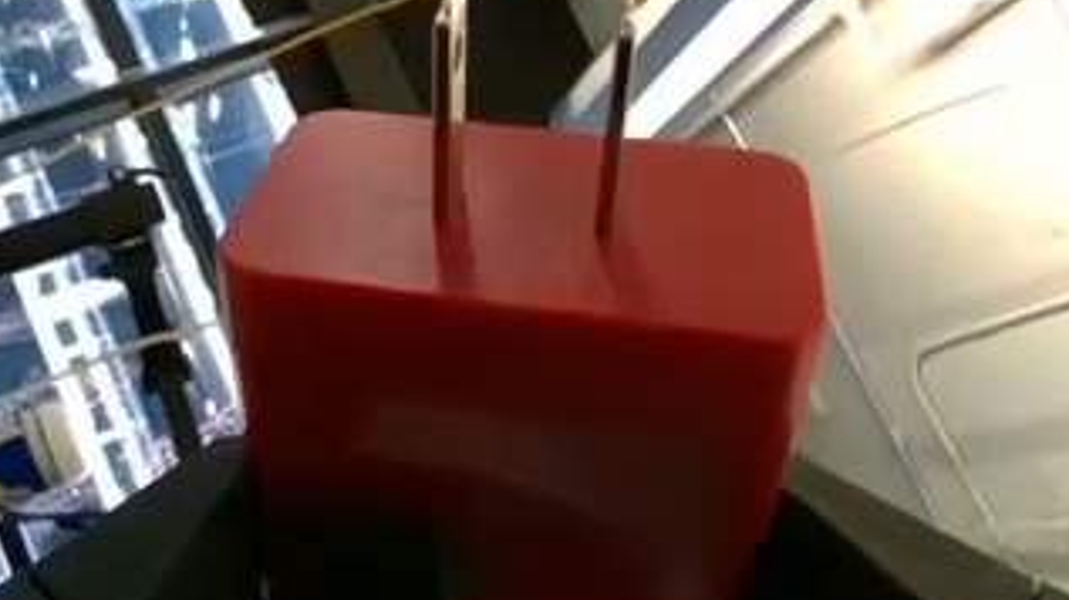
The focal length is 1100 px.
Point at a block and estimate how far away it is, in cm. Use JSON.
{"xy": [524, 382], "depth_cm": 8.4}
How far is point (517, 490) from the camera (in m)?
0.090
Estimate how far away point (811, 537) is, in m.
0.085
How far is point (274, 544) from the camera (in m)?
0.098
